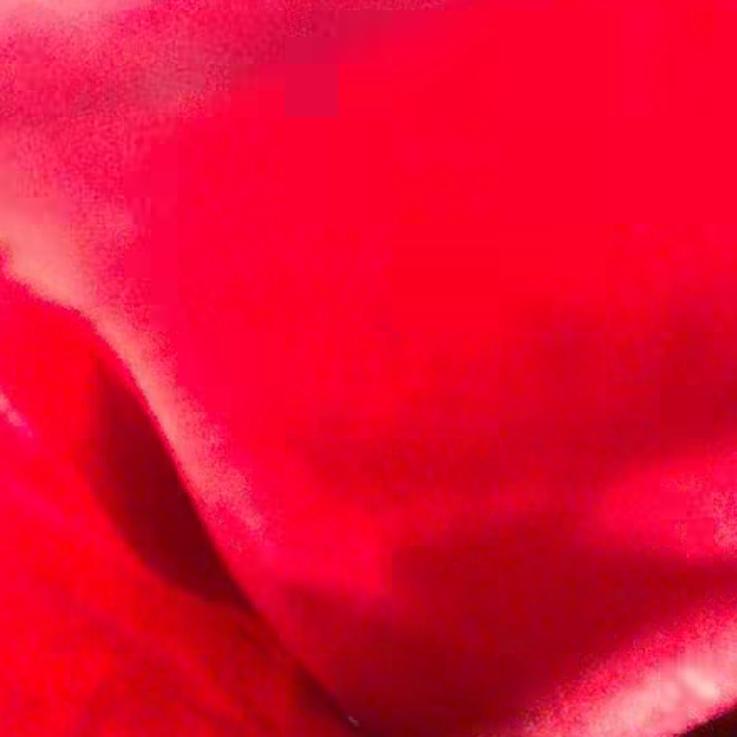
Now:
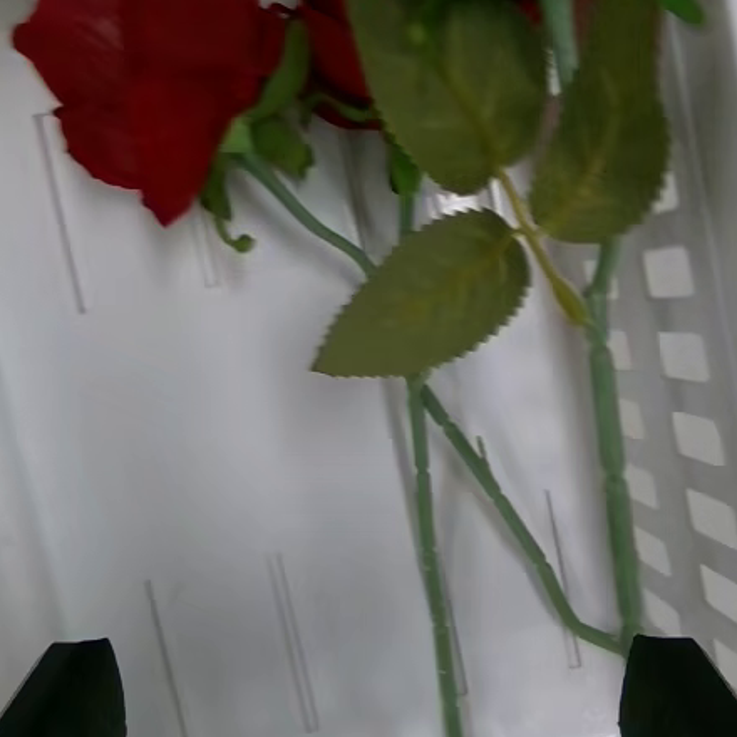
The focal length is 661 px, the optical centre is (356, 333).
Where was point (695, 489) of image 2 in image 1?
out of view
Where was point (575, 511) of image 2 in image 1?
out of view
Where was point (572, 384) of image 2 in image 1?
out of view
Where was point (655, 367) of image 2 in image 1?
out of view
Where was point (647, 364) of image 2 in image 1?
out of view
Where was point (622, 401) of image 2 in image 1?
out of view
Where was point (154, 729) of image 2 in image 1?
out of view
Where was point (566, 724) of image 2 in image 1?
out of view
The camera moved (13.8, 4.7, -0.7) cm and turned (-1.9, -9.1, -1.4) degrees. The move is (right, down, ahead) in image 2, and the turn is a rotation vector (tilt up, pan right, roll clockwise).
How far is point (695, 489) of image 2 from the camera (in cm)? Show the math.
In image 1: out of view, so can't triangulate
Estimated depth: about 19.7 cm
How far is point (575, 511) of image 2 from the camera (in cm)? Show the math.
In image 1: out of view, so can't triangulate
Estimated depth: about 25.7 cm
